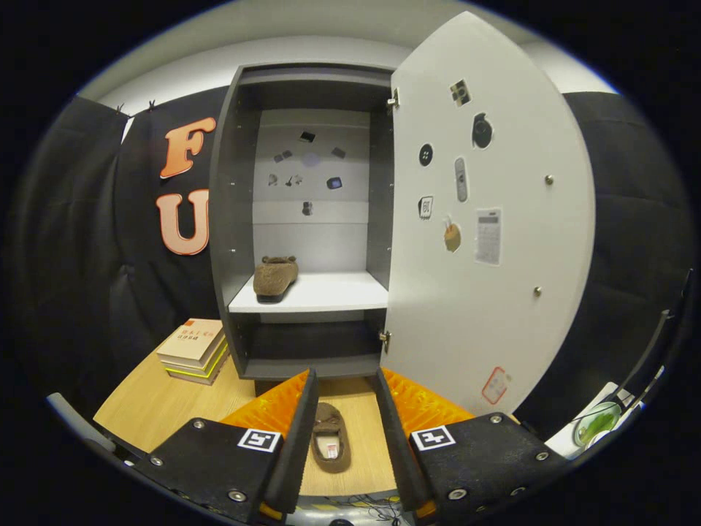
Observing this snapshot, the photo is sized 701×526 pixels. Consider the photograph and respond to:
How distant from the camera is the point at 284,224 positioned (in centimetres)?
66.5

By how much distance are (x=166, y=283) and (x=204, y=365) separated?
467mm

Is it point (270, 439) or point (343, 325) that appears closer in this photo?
point (270, 439)

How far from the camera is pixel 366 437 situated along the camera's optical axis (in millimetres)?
373

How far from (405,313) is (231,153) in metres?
0.503

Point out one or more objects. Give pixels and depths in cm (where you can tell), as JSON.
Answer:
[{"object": "shoe cabinet", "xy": [231, 218], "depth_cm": 44.4}, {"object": "table", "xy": [144, 408]}, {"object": "white shelf", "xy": [334, 294], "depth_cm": 51.3}]

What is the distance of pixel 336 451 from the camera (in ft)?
1.012

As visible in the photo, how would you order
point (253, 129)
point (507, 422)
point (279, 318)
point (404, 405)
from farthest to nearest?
point (279, 318) > point (253, 129) > point (404, 405) > point (507, 422)

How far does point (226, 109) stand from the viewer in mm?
325

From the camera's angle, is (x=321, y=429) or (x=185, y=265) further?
(x=185, y=265)

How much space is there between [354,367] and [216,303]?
0.590 meters

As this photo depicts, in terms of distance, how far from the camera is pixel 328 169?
661mm

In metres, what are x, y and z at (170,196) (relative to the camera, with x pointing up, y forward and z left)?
(0.284, 0.651, 0.647)

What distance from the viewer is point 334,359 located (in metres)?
0.515

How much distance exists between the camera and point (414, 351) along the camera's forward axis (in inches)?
14.27

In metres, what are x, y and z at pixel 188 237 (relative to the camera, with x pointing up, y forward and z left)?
(0.109, 0.704, 0.571)

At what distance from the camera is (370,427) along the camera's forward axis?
0.406m

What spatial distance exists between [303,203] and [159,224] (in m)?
0.571
